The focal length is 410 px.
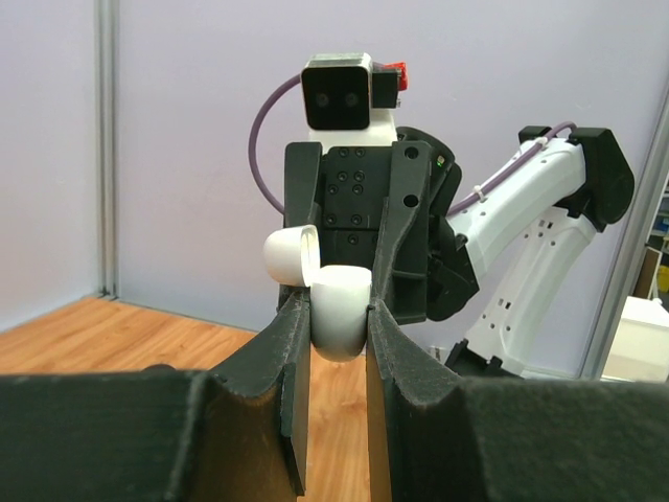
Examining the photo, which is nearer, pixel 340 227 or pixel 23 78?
pixel 340 227

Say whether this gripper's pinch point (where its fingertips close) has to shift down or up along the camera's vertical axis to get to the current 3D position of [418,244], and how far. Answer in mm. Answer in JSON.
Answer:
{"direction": "up", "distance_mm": 24}

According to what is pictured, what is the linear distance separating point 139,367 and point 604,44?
35.08 inches

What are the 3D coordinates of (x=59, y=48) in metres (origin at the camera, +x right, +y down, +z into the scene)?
(-0.495, -0.361, 0.708)

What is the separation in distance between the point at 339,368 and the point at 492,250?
0.403 metres

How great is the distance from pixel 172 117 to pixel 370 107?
694 mm

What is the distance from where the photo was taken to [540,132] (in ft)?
1.450

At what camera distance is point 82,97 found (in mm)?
778

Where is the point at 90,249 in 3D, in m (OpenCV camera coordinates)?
(-0.541, -0.011, 0.873)

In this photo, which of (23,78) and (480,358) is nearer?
(480,358)

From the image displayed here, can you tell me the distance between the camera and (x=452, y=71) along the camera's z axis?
2.287 feet

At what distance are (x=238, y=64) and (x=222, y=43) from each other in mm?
50

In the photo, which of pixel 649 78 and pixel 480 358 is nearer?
pixel 480 358

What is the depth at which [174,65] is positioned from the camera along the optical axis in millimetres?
791

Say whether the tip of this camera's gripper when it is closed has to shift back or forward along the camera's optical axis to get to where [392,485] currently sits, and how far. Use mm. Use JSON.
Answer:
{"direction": "back", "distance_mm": 83}

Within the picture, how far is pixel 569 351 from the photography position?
770 mm

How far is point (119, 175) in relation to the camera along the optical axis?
87.0cm

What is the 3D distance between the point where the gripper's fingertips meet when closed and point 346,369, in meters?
0.579

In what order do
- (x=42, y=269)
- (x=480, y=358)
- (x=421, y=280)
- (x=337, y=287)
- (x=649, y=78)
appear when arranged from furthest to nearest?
(x=42, y=269)
(x=649, y=78)
(x=480, y=358)
(x=421, y=280)
(x=337, y=287)

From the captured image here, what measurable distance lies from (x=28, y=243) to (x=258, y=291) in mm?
423

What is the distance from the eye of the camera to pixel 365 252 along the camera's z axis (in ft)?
0.773

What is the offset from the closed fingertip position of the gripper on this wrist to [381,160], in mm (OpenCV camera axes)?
(24, -73, 89)

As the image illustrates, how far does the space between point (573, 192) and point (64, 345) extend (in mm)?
766

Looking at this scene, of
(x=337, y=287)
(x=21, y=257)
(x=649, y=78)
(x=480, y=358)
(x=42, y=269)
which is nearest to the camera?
(x=337, y=287)

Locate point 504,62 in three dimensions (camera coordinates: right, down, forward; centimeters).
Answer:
(27.3, -32.2, 67.7)

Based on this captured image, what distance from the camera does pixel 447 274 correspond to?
0.333 metres

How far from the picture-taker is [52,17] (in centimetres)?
68.5
